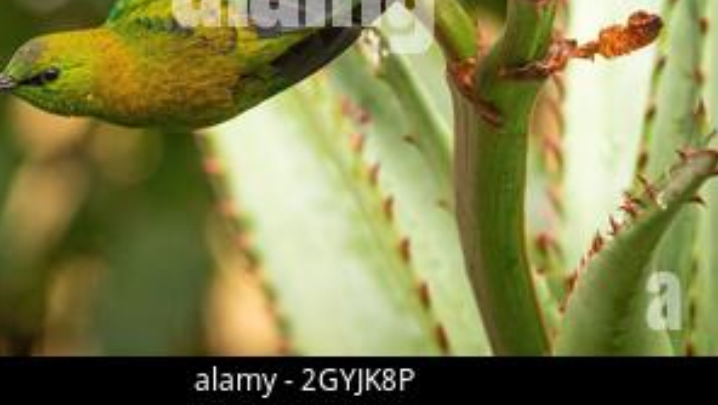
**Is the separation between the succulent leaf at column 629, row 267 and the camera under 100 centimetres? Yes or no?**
yes

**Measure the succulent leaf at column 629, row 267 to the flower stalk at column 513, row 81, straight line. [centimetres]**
roughly 7.2 centimetres

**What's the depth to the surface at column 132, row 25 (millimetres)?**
roughly 629 millimetres

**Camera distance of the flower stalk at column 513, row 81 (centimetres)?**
roughly 63.7 centimetres

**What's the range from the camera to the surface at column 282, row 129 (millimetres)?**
roughly 831 millimetres

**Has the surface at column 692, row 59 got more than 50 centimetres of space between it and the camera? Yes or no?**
yes

